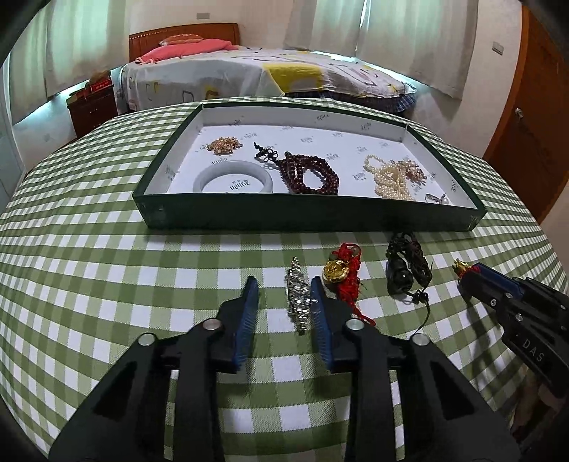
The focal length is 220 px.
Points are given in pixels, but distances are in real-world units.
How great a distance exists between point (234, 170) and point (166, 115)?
0.243 m

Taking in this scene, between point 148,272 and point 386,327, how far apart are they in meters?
0.156

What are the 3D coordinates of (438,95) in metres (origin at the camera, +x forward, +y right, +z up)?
(1.076, 1.113, 0.971)

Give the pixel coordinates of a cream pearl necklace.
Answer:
[389, 177]

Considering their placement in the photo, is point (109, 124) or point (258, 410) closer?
point (258, 410)

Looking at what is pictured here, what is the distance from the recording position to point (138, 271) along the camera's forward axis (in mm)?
123

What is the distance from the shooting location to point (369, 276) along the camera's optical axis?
0.139 m

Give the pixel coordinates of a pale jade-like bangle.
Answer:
(233, 179)

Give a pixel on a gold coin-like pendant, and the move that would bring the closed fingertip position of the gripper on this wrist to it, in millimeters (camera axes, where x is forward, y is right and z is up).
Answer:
(343, 275), offset (-7, 34, 8)

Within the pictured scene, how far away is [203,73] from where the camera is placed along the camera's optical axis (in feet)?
1.778

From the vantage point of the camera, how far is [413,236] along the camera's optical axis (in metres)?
0.157

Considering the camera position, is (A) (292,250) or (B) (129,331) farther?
(A) (292,250)

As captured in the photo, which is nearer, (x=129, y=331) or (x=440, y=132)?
(x=129, y=331)

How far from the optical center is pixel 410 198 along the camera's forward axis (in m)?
0.201

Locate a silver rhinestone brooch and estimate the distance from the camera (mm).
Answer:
[298,296], 119 mm

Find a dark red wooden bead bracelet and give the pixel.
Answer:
(309, 174)

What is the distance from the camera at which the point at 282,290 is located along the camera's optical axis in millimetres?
128

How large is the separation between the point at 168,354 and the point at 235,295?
63 millimetres

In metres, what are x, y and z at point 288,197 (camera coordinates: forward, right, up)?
(0.131, 0.002, 0.019)

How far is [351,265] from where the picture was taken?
0.426ft

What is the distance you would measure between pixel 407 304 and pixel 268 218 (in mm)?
112

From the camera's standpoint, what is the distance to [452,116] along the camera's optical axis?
108.8cm
